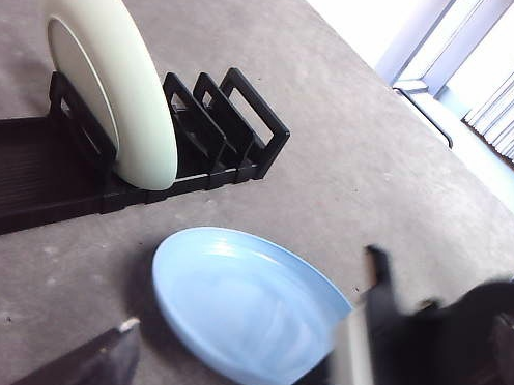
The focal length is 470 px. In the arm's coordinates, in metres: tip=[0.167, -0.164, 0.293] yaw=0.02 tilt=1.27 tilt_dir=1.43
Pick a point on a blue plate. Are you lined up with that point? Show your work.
Blue plate: pixel (237, 300)
Where the gripper would land if lowered straight down: below the picture
Error right in the picture ≈ 0.041 m
Error up in the picture ≈ 0.217 m
Picture right, in the arm's axes = (cos(yaw), sin(yaw)) = (cos(0.02), sin(0.02)) = (1.000, 0.020)
Picture up, in the arm's axes = (-sin(yaw), cos(yaw)) = (-0.020, 1.000)
Move = error right × picture right + error up × picture up = 0.041 × (1.000, 0.020) + 0.217 × (-0.020, 1.000) = (0.037, 0.218) m
New position = tip + move = (0.167, -0.164) + (0.037, 0.218) = (0.204, 0.054) m
Length of the move = √(0.037² + 0.218²) = 0.221 m
Lined up (within 0.02 m)? 0.221 ≥ 0.02, so no
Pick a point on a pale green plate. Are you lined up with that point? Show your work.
Pale green plate: pixel (107, 72)
Where the gripper would land if lowered straight down: below the picture
Error right in the picture ≈ -0.119 m
Error up in the picture ≈ 0.250 m
Picture right, in the arm's axes = (cos(yaw), sin(yaw)) = (cos(0.02), sin(0.02)) = (1.000, 0.020)
Picture up, in the arm's axes = (-sin(yaw), cos(yaw)) = (-0.020, 1.000)
Move = error right × picture right + error up × picture up = -0.119 × (1.000, 0.020) + 0.250 × (-0.020, 1.000) = (-0.124, 0.248) m
New position = tip + move = (0.167, -0.164) + (-0.124, 0.248) = (0.043, 0.084) m
Length of the move = √((-0.124)² + 0.248²) = 0.277 m
Lined up (within 0.02 m)? 0.277 ≥ 0.02, so no
